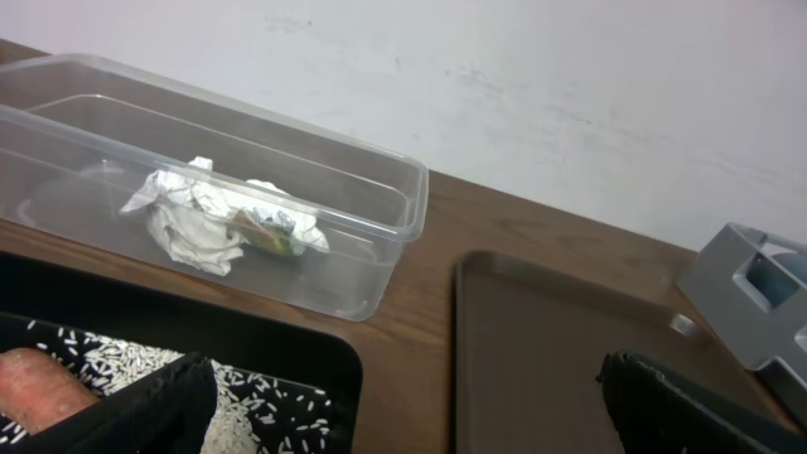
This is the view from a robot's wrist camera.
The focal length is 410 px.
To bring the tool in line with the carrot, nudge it left.
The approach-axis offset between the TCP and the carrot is 2.5 inches.
